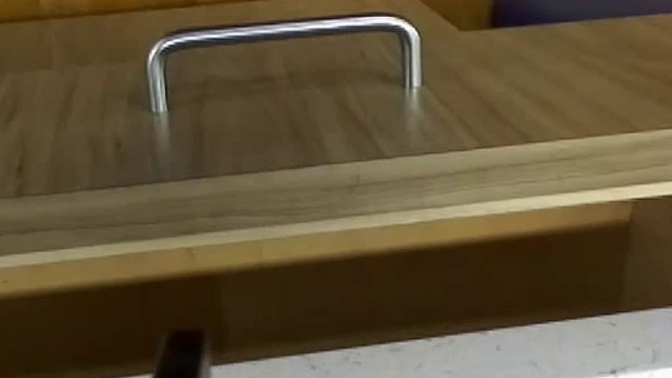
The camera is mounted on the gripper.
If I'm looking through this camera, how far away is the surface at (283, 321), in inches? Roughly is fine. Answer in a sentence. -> The surface at (283, 321) sits 18 inches from the camera.
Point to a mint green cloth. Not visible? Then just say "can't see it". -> can't see it
